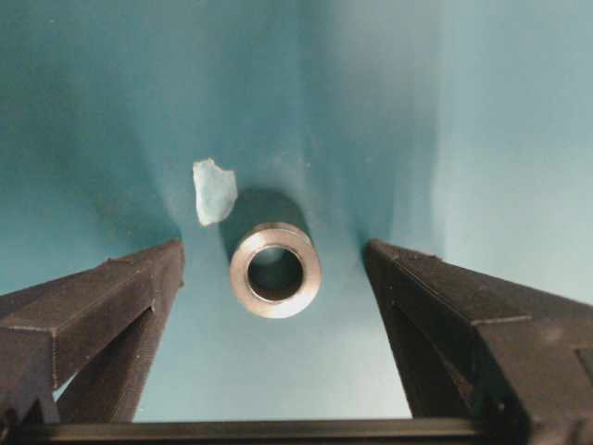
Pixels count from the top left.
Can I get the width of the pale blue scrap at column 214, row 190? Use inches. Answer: 0.5 in.
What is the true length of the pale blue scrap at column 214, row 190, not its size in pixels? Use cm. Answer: 1.8 cm.
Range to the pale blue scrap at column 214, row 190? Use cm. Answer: 16.3 cm.
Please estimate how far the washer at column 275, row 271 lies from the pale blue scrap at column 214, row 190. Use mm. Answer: 28 mm.
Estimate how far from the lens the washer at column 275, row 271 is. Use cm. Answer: 16.7 cm.
